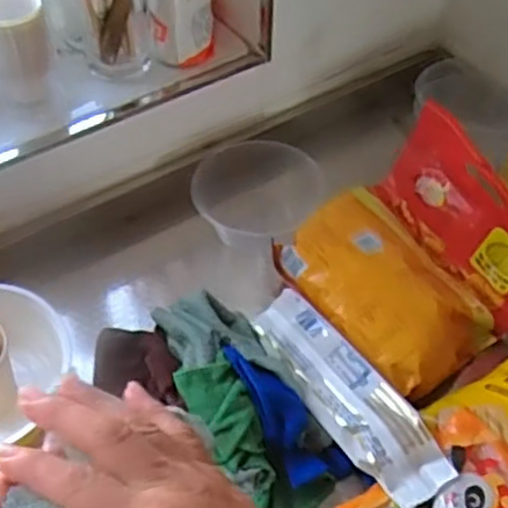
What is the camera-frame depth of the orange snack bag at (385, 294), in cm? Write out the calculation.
Edge pixels: (310, 216), (463, 367)
Actual size across the line of sight ~ 20.9 cm
Apparent size = sqrt((463 - 310)**2 + (367 - 216)**2) = 215 px
Focal length ~ 740 px
Depth = focal length * actual size / apparent size = 740 * 20.9 / 215 = 71.9 cm
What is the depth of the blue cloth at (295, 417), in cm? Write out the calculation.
Edge pixels: (222, 345), (340, 480)
Actual size across the line of sight ~ 15.3 cm
Apparent size = sqrt((340 - 222)**2 + (480 - 345)**2) = 179 px
Depth = focal length * actual size / apparent size = 740 * 15.3 / 179 = 63.3 cm
